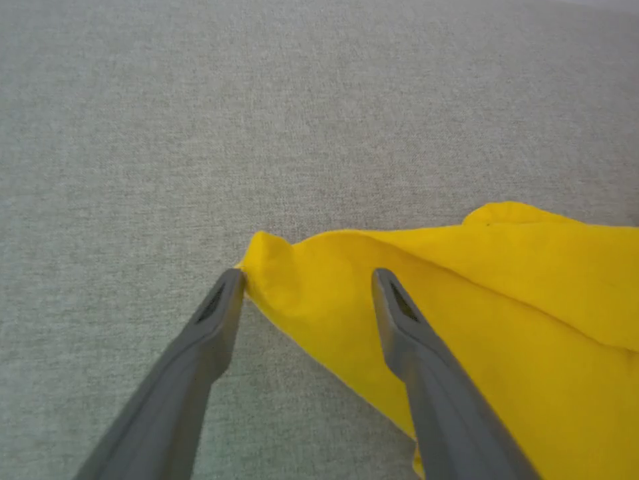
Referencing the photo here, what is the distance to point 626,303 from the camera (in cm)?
12.0

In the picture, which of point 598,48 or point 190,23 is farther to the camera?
point 598,48

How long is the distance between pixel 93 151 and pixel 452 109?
175 mm

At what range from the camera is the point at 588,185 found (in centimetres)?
16.1

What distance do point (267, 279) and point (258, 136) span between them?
74mm

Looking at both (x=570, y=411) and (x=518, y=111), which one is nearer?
(x=570, y=411)

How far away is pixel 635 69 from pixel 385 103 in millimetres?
212

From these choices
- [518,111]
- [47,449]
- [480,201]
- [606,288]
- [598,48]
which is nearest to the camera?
[47,449]

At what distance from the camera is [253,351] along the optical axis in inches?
4.41

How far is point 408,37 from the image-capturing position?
0.20 metres

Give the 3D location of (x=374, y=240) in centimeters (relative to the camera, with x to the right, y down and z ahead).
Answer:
(2.1, 0.0, 12.4)

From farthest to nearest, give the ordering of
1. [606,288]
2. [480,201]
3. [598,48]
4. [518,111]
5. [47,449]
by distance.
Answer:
[598,48] → [518,111] → [480,201] → [606,288] → [47,449]

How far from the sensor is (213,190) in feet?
0.45

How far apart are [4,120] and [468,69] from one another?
9.63 inches

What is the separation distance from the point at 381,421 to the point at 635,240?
122 mm

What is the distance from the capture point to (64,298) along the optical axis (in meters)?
0.11

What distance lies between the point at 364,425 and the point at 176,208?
105 millimetres

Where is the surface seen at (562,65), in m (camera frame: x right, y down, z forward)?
(0.163, -0.117, 0.210)

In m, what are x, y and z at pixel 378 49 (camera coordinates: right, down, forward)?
(0.035, -0.114, 0.193)

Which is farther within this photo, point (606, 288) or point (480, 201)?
point (480, 201)

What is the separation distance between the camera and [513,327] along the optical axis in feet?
0.39

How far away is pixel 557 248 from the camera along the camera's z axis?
12.5 centimetres

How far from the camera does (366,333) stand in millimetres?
110
